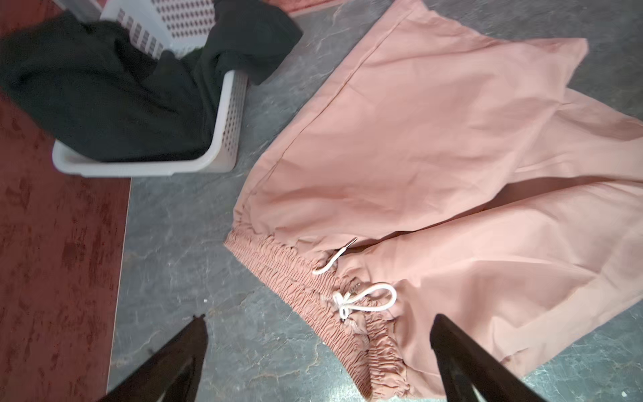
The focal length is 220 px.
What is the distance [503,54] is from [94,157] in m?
0.622

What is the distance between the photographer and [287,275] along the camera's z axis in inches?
13.09

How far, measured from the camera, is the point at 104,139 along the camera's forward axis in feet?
1.062

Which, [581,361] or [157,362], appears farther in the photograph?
[581,361]

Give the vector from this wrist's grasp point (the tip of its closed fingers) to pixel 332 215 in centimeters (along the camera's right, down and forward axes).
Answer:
(1.8, -3.1, 20.5)

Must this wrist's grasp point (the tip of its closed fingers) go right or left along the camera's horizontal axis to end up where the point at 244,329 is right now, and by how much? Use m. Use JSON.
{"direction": "left", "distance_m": 0.108}

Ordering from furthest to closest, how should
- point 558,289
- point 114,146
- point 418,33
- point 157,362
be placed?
point 418,33, point 114,146, point 558,289, point 157,362

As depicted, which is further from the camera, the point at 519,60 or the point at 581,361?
the point at 519,60

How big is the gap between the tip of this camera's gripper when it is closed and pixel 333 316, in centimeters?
24.0

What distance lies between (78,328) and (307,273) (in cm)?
37.7

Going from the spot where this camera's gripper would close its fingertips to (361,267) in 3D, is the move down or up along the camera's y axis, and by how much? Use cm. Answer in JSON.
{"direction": "down", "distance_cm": 2.9}

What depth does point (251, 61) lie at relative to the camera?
0.311 metres

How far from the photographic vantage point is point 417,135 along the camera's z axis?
336 millimetres

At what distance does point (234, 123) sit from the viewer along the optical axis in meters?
0.369

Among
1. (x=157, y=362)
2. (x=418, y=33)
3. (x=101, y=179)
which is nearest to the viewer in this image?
(x=157, y=362)

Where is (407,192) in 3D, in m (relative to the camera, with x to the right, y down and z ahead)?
(0.116, -0.008, 0.295)

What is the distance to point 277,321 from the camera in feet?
1.072

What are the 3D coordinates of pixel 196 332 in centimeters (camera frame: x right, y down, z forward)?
(-4.7, 4.8, 8.7)

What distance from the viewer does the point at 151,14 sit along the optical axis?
17.21 inches

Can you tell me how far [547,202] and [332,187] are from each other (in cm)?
25.6

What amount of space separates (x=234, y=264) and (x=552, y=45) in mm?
570

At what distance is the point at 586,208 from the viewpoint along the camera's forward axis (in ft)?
0.823

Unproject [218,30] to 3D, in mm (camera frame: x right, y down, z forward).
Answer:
(-128, -202, 289)

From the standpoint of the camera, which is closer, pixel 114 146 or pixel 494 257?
pixel 494 257

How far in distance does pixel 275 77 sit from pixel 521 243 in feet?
1.470

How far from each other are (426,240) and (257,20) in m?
0.343

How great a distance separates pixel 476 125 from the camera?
12.11 inches
